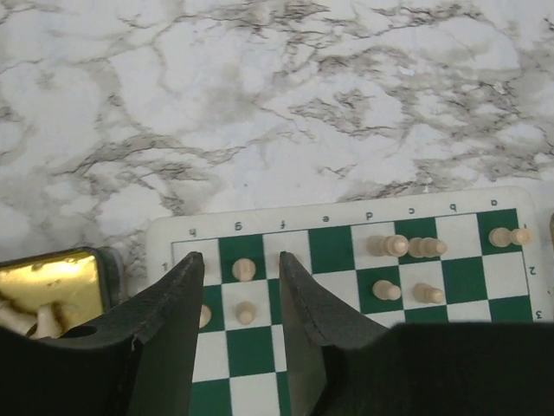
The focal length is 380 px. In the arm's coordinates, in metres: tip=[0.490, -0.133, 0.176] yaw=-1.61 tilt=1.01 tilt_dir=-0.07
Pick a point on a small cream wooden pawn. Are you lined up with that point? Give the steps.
Small cream wooden pawn: at (504, 237)
Going straight down, the gripper lands at: (236, 262)
Gap right in the image ≈ 0.223 m
Gap up in the image ≈ 0.021 m
Image right, in the arm's axes = (cos(yaw), sin(yaw)) = (cos(-1.61), sin(-1.61)) = (-0.039, -0.999)
Image up, in the arm's axes = (-sin(yaw), cos(yaw)) = (0.999, -0.039)
Move = gap right * image right + gap up * image up = 0.223 * (-0.039, -0.999) + 0.021 * (0.999, -0.039) = (0.012, -0.224) m
New position = tip + move = (0.490, -0.133) + (0.012, -0.224) = (0.502, -0.357) m
Distance to move = sqrt(0.012^2 + (-0.224)^2) = 0.224 m
Lined up (within 0.02 m)? 0.224 >= 0.02, so no
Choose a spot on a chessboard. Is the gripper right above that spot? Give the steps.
Chessboard: at (488, 276)
Going straight down, the gripper lands at: (236, 262)
Gap right in the image ≈ 0.215 m
Gap up in the image ≈ -0.012 m
Image right, in the arm's axes = (cos(yaw), sin(yaw)) = (cos(-1.61), sin(-1.61)) = (-0.039, -0.999)
Image up, in the arm's axes = (-sin(yaw), cos(yaw)) = (0.999, -0.039)
Move = gap right * image right + gap up * image up = 0.215 * (-0.039, -0.999) + (-0.012) * (0.999, -0.039) = (-0.020, -0.214) m
New position = tip + move = (0.490, -0.133) + (-0.020, -0.214) = (0.470, -0.347) m
Distance to move = sqrt((-0.020)^2 + (-0.214)^2) = 0.215 m
Lined up (within 0.02 m)? 0.215 >= 0.02, so no
